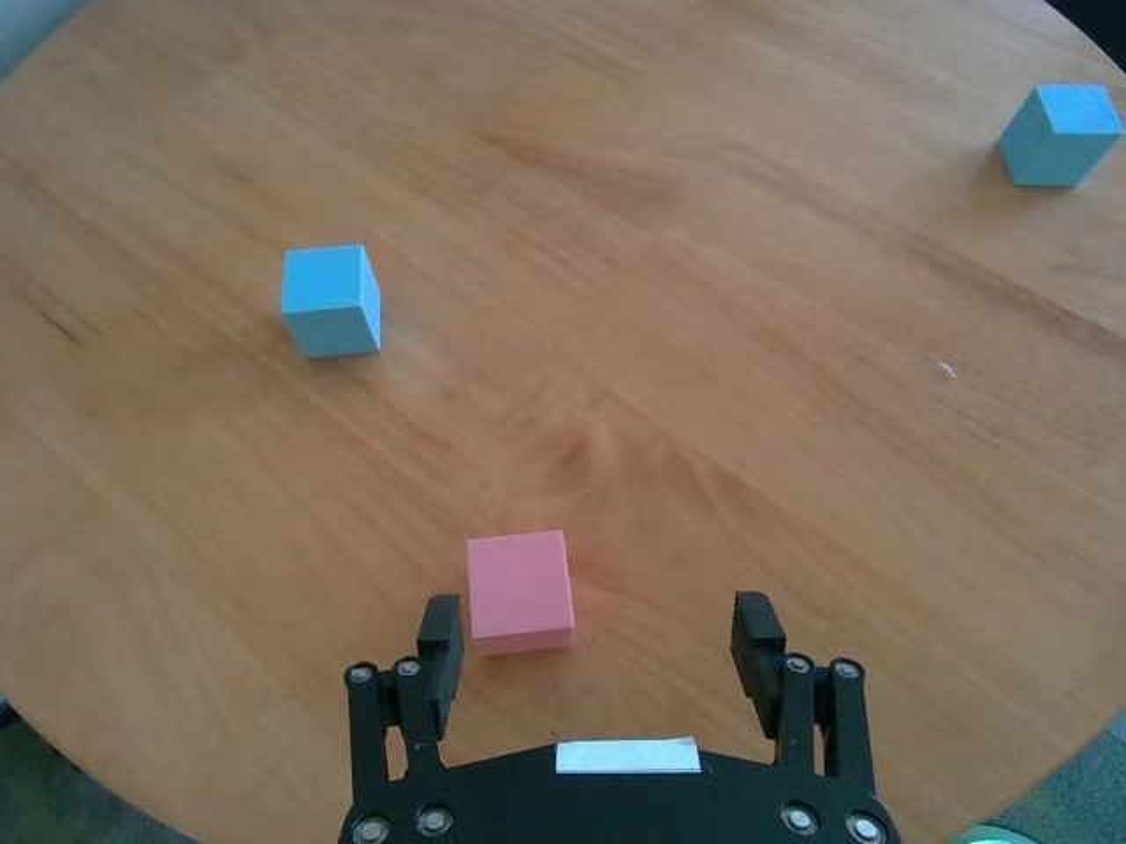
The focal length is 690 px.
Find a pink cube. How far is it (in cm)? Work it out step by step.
Location: (521, 611)
Opposite edges: (513, 535), (525, 649)
Apparent size = sqrt((525 - 513)**2 + (649 - 535)**2) = 115 px
Physical size ~ 3.5 cm
Depth = focal length * physical size / apparent size = 690 * 3.5 / 115 = 21.0 cm
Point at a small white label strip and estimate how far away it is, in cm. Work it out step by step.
Location: (665, 755)
Opposite edges: (556, 755), (697, 755)
Apparent size = 697 - 556 = 141 px
Physical size ~ 2.2 cm
Depth = focal length * physical size / apparent size = 690 * 2.2 / 141 = 10.8 cm
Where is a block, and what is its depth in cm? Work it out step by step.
Location: (1065, 127)
Opposite edges: (1060, 85), (1060, 185)
Apparent size = 185 - 85 = 100 px
Physical size ~ 4.2 cm
Depth = focal length * physical size / apparent size = 690 * 4.2 / 100 = 29.0 cm
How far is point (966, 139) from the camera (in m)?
0.332
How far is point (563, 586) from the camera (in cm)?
20.4
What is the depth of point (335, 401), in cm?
26.6
